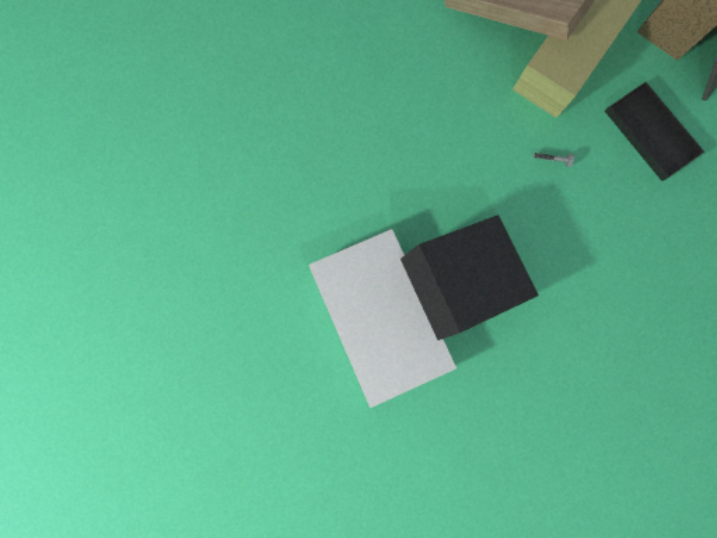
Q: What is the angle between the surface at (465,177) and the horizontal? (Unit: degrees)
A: 0
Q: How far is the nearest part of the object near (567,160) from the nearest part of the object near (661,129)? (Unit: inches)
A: 2
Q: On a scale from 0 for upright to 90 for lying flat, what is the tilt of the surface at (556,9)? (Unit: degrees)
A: 67
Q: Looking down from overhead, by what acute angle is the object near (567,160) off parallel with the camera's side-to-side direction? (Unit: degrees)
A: 8
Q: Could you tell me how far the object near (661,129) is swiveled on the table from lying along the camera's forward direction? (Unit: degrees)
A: 39
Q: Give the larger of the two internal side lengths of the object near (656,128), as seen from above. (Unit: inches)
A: 3
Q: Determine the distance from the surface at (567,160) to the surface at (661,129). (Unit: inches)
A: 4
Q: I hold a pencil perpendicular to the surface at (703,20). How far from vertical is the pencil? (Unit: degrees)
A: 90
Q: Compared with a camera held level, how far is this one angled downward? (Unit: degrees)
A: 81
